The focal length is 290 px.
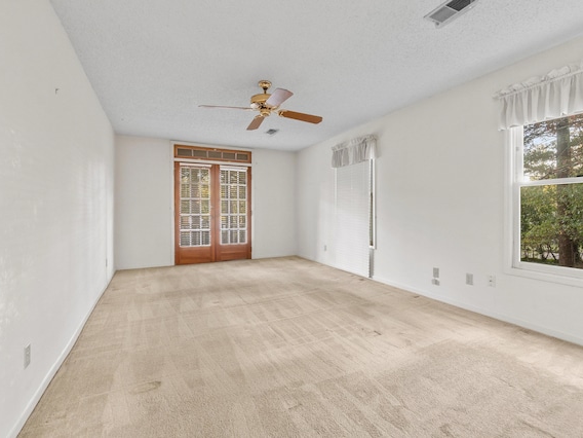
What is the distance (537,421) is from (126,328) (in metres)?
3.27

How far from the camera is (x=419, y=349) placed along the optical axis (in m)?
2.41

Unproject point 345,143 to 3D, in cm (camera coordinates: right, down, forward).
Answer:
(100, -139, 532)

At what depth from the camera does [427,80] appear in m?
3.26

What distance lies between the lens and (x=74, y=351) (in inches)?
97.1

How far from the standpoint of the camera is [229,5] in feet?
6.88

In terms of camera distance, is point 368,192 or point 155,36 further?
point 368,192

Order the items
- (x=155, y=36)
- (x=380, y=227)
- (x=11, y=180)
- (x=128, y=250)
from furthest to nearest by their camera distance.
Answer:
(x=128, y=250) → (x=380, y=227) → (x=155, y=36) → (x=11, y=180)

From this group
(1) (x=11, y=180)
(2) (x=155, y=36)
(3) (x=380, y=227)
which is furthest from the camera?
(3) (x=380, y=227)

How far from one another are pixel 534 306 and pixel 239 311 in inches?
119

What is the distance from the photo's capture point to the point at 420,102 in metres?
3.90

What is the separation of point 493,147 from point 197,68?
10.5 ft

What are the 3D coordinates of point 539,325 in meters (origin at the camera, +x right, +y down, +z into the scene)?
(2.35, 1.01, 2.68)

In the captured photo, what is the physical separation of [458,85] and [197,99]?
322 centimetres

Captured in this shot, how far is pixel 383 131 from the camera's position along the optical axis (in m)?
4.56

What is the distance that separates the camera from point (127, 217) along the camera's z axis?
584 centimetres

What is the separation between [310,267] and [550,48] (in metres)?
4.59

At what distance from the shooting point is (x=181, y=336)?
2721 mm

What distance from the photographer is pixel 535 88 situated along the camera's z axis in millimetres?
2658

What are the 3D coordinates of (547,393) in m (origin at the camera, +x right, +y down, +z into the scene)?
(1.63, 1.10, 1.79)

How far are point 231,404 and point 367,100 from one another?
12.1ft

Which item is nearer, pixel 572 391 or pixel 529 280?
pixel 572 391

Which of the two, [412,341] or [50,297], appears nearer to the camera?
[50,297]
